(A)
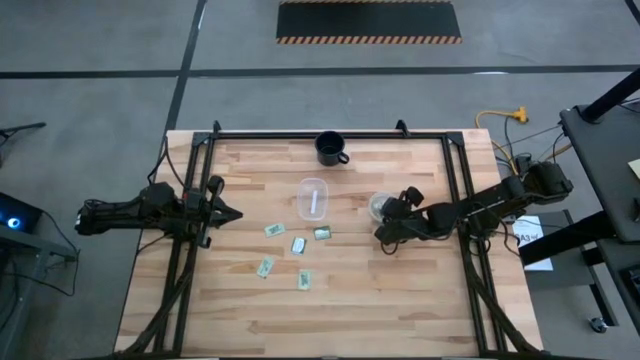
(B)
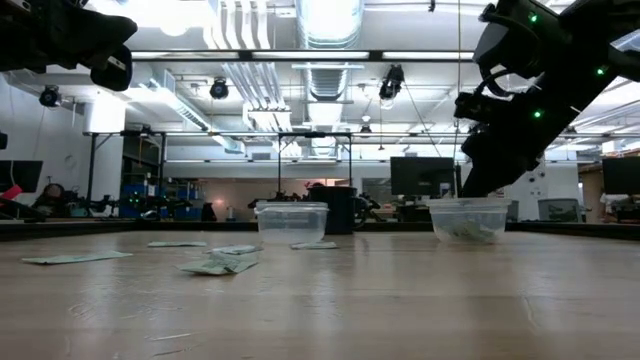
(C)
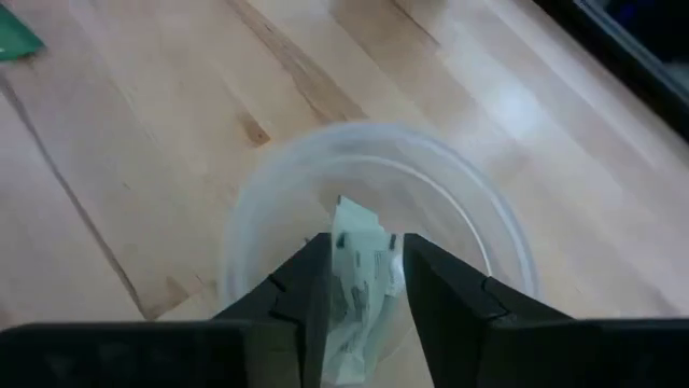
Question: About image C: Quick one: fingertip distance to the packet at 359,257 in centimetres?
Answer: Approximately 1.2 cm.

